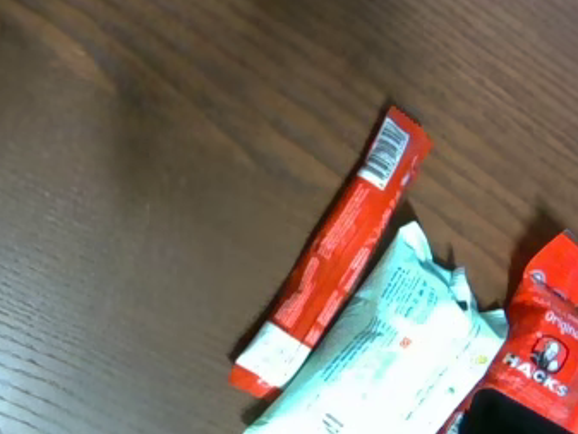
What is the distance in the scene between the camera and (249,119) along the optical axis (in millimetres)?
267

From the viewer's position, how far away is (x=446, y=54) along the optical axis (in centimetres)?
30.0

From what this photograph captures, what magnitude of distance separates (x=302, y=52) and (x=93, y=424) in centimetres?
20.4

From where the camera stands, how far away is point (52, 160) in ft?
0.782

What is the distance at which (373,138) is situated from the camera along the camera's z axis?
0.947ft

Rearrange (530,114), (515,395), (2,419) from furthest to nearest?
(530,114), (515,395), (2,419)

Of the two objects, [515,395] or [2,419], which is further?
[515,395]

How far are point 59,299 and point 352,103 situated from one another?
0.170 meters

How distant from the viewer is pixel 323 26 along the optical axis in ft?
0.912

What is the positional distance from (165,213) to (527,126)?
7.83 inches

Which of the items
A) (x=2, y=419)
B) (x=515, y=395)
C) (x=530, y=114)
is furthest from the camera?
(x=530, y=114)

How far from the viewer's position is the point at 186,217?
259mm

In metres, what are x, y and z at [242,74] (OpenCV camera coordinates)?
(-0.023, -0.068, 0.266)

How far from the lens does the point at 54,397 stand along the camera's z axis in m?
0.242

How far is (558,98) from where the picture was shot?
1.061ft

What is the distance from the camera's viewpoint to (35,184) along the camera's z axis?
9.30 inches

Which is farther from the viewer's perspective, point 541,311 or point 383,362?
point 541,311

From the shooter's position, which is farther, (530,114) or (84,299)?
(530,114)

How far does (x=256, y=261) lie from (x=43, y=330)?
0.342ft

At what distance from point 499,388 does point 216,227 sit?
160 mm

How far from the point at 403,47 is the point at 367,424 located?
18.6cm

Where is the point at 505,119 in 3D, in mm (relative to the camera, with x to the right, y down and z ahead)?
(112, -52, 313)

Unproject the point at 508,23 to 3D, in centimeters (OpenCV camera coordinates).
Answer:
(11.3, -10.2, 31.2)
